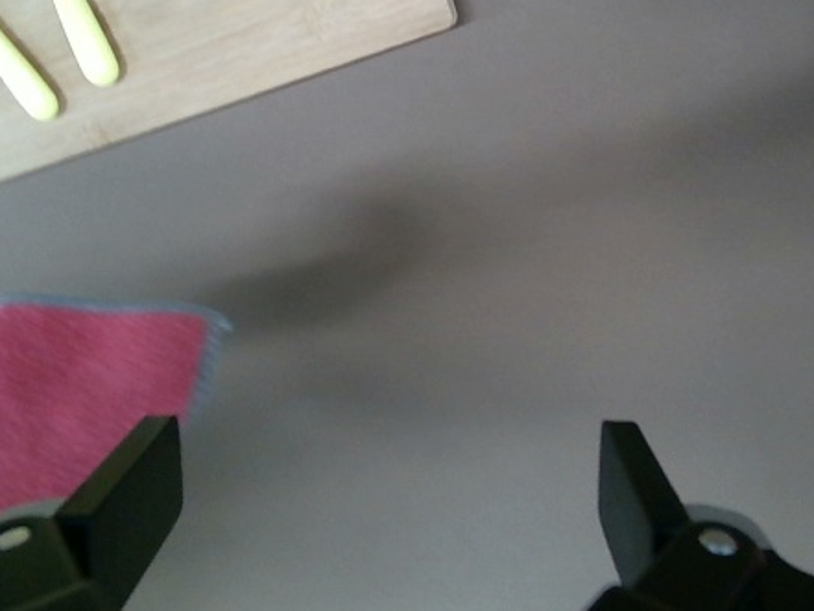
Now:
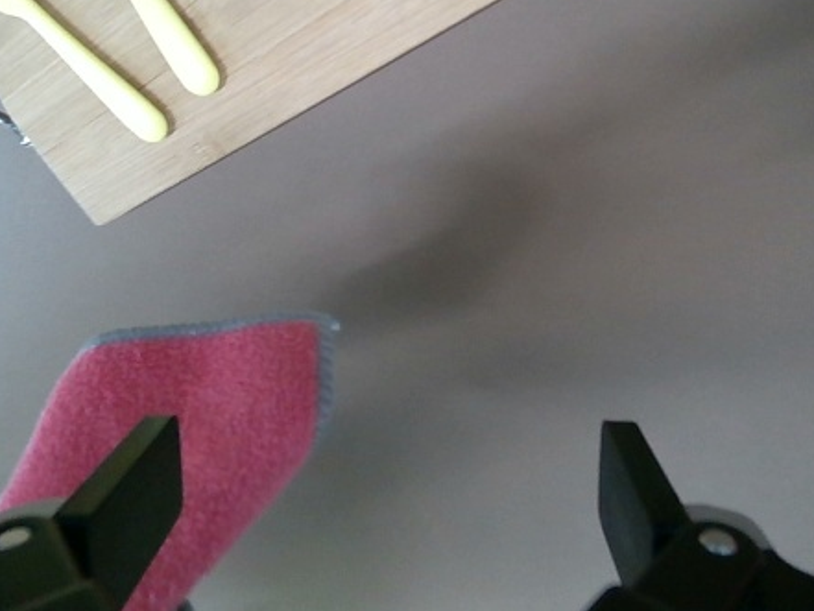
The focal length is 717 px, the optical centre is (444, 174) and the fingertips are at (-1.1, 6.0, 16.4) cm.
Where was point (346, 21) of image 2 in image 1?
[246, 44]
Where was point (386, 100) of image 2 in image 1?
[271, 120]
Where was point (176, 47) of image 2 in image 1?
[83, 37]
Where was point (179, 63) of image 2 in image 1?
[83, 52]
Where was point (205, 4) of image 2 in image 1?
[119, 5]
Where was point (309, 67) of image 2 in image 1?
[205, 78]
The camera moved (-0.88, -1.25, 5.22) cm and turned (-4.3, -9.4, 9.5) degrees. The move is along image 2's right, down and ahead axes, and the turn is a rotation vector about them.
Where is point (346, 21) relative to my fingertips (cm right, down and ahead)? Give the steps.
Match in image 1: (246, 44)
Lens distortion: small
Without the rotation = (246, 44) rotated by (4.3, 9.4, -9.5) degrees = (343, 17)
Shift in y = 17 - 21 = -4 px, too small to triangulate
Depth ≈ 34.1 cm
Right of the camera = (x - centre x) * depth / focal length = (346 - 444) * 34.1 / 717 = -4.7 cm
Down from the camera = (y - centre y) * depth / focal length = (21 - 174) * 34.1 / 717 = -7.3 cm
From the fingertips = (right, down, depth) - fingertips = (-4.7, -7.3, 34.1) - (-1.1, 6.0, 16.4) = (-3.6, -13.3, 17.7) cm
Would closing now pinch that exact spot? no
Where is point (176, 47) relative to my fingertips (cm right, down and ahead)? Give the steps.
Match in image 1: (83, 37)
Lens distortion: small, but there's too little parallax to triangulate reliably
Depth ≈ 36.1 cm
Right of the camera ≈ -13.6 cm
Down from the camera ≈ -6.5 cm
From the fingertips = (right, down, depth) - fingertips = (-13.6, -6.5, 36.1) - (-1.1, 6.0, 16.4) = (-12.5, -12.5, 19.7) cm
Would closing now pinch that exact spot? no
